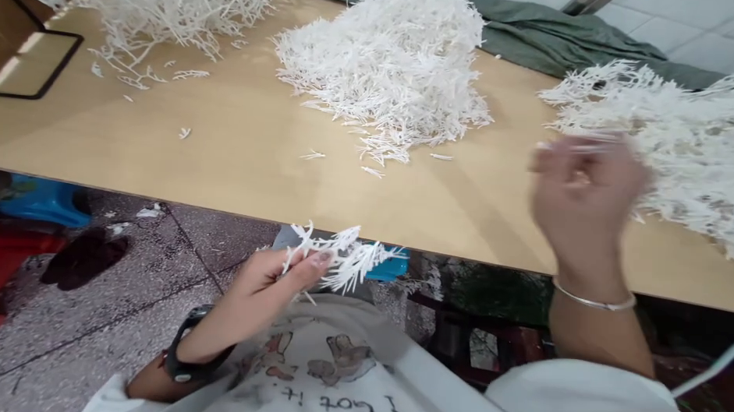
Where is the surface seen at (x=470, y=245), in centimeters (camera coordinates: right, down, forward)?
(11.9, 6.0, 33.1)

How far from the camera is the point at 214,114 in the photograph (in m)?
0.259

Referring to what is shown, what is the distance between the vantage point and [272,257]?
17.2cm

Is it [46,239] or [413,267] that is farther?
[413,267]

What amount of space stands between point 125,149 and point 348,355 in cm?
38.8

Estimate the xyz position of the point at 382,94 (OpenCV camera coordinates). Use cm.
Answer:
(2.0, -19.0, 31.2)

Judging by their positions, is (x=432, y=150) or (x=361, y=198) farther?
(x=432, y=150)

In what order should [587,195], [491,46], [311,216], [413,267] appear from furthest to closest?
[413,267]
[491,46]
[311,216]
[587,195]

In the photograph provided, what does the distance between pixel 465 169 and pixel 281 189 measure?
25.6cm

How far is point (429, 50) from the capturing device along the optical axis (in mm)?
290

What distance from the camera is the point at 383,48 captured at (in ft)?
0.872

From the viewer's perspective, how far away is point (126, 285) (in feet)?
2.392

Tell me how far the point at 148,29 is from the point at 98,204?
974mm

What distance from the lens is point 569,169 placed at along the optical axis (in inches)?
7.77

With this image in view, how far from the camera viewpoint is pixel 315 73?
12.70 inches

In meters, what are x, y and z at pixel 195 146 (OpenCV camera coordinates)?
(-0.192, -0.088, 0.237)

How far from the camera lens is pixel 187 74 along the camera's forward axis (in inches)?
10.37

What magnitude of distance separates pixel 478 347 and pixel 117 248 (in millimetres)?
1468

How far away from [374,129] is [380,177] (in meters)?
0.096

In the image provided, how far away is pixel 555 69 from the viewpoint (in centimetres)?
55.4

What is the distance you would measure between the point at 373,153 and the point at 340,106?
10.1cm

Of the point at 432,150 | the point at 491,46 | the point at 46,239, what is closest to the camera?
the point at 432,150

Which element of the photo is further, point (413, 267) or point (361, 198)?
point (413, 267)
